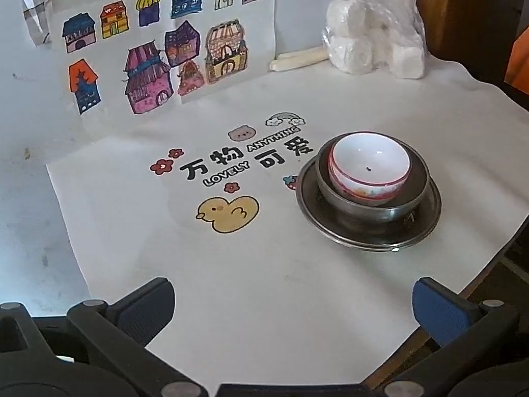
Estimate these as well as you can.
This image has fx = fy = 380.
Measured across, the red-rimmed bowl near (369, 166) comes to 9.0 centimetres.
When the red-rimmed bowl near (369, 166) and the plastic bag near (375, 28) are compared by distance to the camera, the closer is the red-rimmed bowl.
